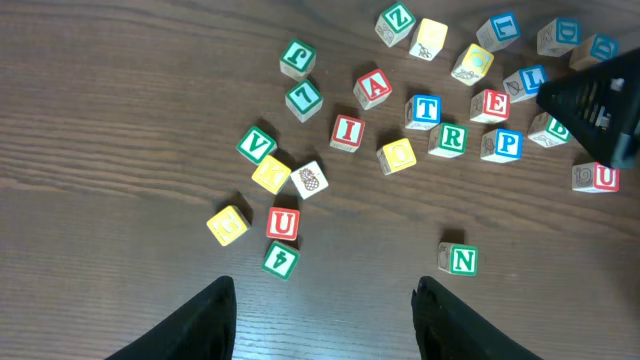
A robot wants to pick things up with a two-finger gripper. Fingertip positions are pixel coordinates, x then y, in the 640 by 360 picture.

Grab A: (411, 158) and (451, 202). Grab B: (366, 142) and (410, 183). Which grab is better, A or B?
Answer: B

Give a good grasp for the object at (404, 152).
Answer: [[365, 163], [419, 153]]

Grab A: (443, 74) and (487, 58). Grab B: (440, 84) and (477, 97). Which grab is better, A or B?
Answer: A

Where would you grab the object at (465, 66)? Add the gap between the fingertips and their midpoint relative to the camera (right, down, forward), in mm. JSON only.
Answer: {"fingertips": [[447, 57], [486, 79]], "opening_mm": 53, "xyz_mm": [172, -133, 385]}

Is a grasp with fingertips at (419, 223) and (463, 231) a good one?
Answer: No

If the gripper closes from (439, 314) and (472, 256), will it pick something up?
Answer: No

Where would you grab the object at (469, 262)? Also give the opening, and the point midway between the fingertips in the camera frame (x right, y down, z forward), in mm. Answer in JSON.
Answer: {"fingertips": [[446, 288], [452, 224]], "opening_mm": 71, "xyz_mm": [142, 85, 362]}

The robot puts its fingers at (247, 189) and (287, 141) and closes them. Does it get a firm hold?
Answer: Yes

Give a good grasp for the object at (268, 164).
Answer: [[260, 203], [291, 141]]

